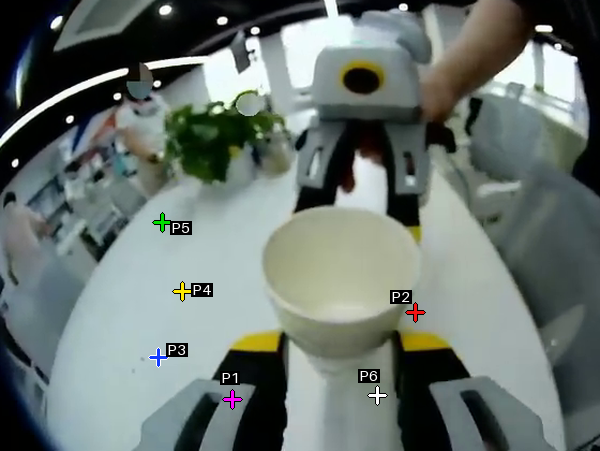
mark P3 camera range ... 11 inches
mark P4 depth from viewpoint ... 15 inches
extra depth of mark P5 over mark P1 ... 25 inches
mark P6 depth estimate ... 7 inches
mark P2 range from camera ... 9 inches
